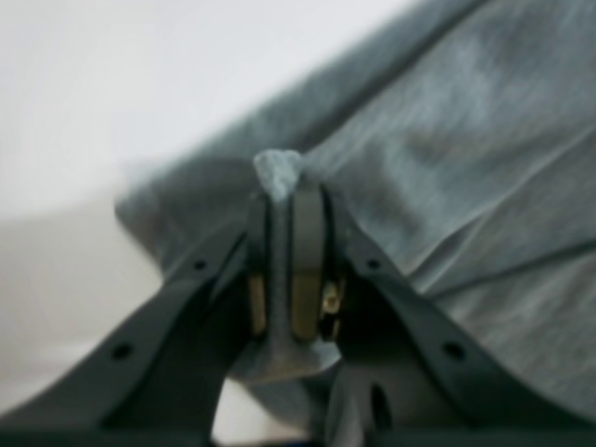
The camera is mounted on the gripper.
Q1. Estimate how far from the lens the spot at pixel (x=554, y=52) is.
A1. Close to 11.8 cm.

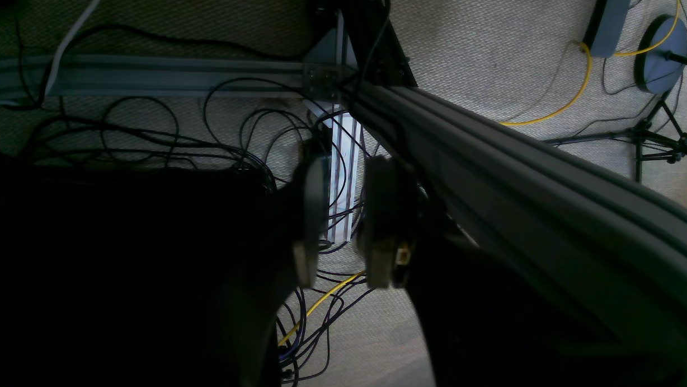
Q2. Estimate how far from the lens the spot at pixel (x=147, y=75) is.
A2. Close to 49.9 cm.

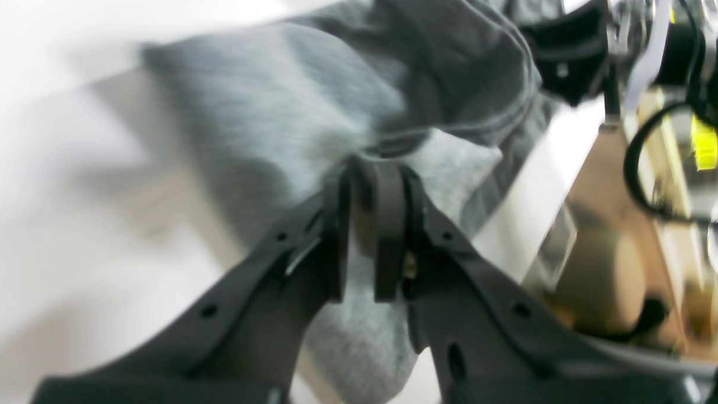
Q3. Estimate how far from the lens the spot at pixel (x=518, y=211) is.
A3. Close to 30.2 cm.

